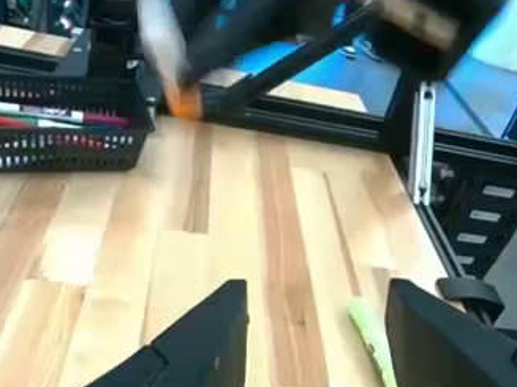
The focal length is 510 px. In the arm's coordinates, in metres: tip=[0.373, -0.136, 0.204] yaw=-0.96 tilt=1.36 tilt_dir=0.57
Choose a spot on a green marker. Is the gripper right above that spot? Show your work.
Green marker: at (370, 324)
Spot straight below the gripper: below the picture
Error right in the picture ≈ 0.101 m
Error up in the picture ≈ 0.207 m
Picture right, in the arm's axes = (cos(yaw), sin(yaw)) = (cos(-0.96), sin(-0.96)) = (0.574, -0.819)
Picture up, in the arm's axes = (-sin(yaw), cos(yaw)) = (0.819, 0.574)
Move = error right × picture right + error up × picture up = 0.101 × (0.574, -0.819) + 0.207 × (0.819, 0.574) = (0.228, 0.036) m
Target = tip + move = (0.373, -0.136) + (0.228, 0.036) = (0.601, -0.100) m
Length of the move = √(0.228² + 0.036²) = 0.231 m
Lined up (within 0.02 m)? 0.231 ≥ 0.02, so no
